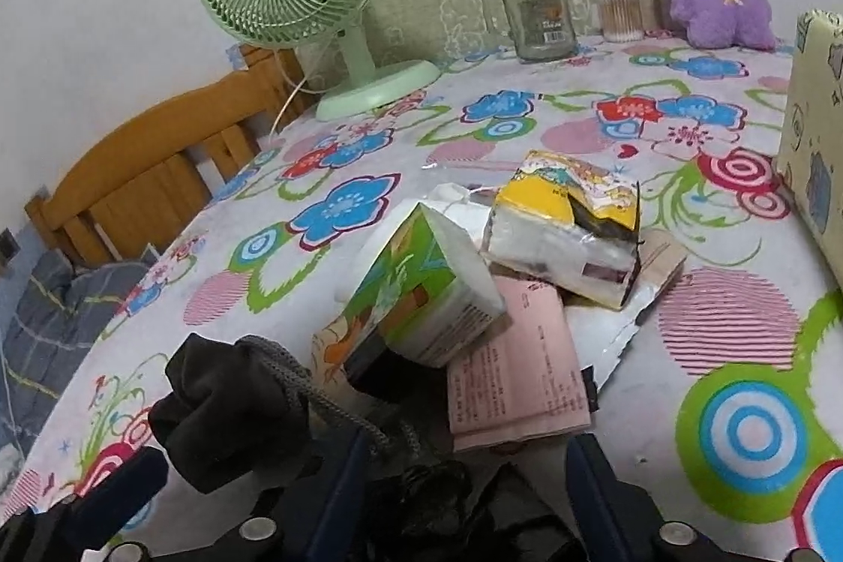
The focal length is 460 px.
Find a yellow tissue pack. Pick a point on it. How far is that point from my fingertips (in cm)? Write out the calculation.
Where the fingertips would meet: at (471, 453), depth ≈ 12.9 cm
Yellow tissue pack: at (565, 216), depth ≈ 13.4 cm
Ahead = object depth - fingertip depth = 13.4 - 12.9 = 0.5 cm
Right of the fingertips ≈ 2.8 cm
Down from the fingertips ≈ -6.9 cm
Straight-line distance = √(ahead² + right² + down²) = √(0.5² + 2.8² + (-6.9)²) = 7.5 cm
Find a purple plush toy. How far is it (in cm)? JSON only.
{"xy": [719, 3], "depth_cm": 37.4}
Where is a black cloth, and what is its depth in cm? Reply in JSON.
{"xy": [228, 416], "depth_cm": 12.3}
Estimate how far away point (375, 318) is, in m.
0.141
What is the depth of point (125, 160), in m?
0.711
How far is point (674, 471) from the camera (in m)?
0.120
